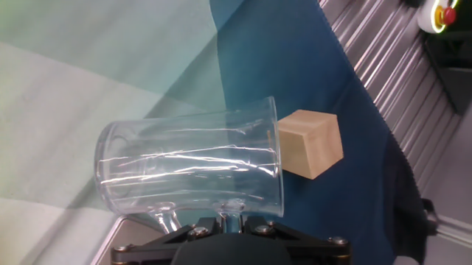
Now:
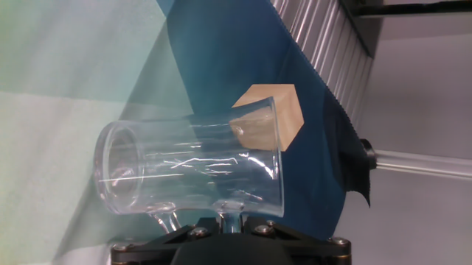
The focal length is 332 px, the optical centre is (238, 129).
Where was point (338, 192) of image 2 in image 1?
[387, 250]
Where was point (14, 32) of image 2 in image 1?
[82, 17]
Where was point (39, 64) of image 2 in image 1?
[96, 46]
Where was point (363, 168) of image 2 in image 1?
[422, 232]
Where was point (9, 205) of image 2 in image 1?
[43, 152]
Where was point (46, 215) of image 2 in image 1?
[71, 171]
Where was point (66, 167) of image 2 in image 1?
[98, 136]
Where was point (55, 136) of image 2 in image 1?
[95, 107]
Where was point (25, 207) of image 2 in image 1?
[55, 159]
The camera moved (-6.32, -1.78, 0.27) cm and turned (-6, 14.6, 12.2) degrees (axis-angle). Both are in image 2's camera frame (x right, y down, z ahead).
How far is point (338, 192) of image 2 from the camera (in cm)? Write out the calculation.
In image 1: (387, 250)
Lens distortion: small
Corrected for the turn = (387, 250) rotated by (6, -14.6, -12.2) degrees = (308, 182)
Parallax in x = 308 - 338 = -30 px
Pixels from centre = 308 - 238 = 70 px
Depth = (focal length · move right - pixels from centre · move ahead) / parallax = (332 · (-6.32) - 70 · 0.27) / (-30) = (-2098.24 - 18.9) / (-30) = -2117.14 / (-30) = 70.6 cm
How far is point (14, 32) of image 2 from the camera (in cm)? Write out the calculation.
In image 1: (82, 17)
Lens distortion: small
Corrected for the turn = (82, 17) rotated by (6, -14.6, -12.2) degrees = (-79, 6)
Parallax in x = -79 - 14 = -93 px
Pixels from centre = -79 - 238 = -317 px
Depth = (focal length · move right - pixels from centre · move ahead) / parallax = (332 · (-6.32) - (-317) · 0.27) / (-93) = (-2098.24 - (-85.59)) / (-93) = -2012.65 / (-93) = 21.6 cm
